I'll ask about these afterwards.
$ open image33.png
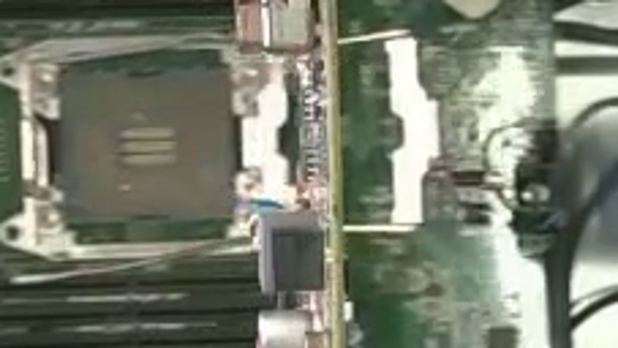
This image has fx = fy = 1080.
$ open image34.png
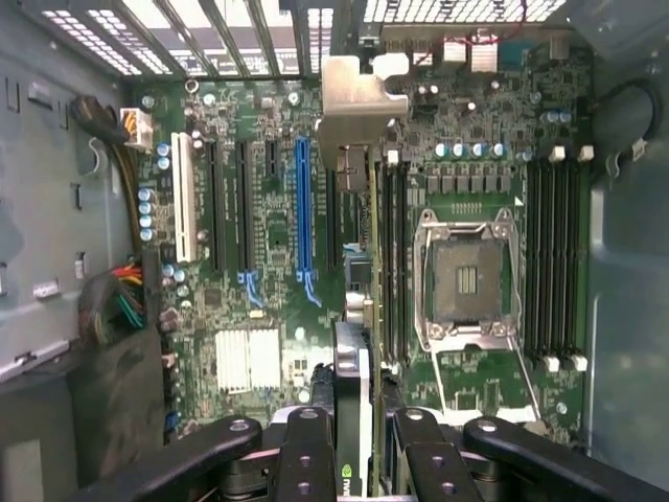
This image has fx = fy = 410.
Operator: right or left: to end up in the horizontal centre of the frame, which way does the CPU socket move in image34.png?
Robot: Left
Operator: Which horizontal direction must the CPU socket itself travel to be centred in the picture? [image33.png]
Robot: Right
